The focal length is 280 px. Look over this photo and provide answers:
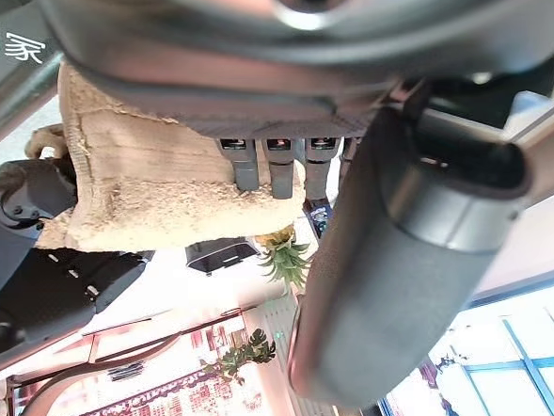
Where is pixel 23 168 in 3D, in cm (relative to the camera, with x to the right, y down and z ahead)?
(-11.3, -1.7, 13.4)

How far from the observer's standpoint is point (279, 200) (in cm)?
17.4

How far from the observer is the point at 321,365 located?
8.0 cm

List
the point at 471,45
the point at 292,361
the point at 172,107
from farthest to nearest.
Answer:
the point at 292,361 > the point at 172,107 > the point at 471,45

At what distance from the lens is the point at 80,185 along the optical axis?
0.13 metres

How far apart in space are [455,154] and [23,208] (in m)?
0.17

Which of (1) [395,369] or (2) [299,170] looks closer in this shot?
(1) [395,369]

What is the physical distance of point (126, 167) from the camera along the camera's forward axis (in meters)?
0.14

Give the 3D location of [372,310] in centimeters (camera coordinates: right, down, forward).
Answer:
(2.2, 2.3, 6.3)

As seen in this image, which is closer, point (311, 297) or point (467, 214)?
point (467, 214)

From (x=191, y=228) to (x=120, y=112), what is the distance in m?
0.06

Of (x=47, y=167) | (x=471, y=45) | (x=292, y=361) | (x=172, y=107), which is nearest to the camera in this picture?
(x=471, y=45)

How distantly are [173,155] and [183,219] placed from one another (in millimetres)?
33

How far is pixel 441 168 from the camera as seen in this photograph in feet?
0.15

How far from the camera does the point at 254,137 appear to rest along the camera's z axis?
0.10 m

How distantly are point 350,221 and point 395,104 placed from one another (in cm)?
2.7

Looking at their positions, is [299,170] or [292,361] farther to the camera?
[299,170]

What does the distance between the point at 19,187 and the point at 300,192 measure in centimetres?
13.8

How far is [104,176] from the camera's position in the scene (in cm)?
13.4

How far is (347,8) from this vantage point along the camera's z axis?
4.5cm

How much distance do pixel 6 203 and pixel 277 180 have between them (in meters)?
0.12

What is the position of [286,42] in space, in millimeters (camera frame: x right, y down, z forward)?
(2, -28, 49)

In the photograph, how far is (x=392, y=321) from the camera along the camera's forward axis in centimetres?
6.3
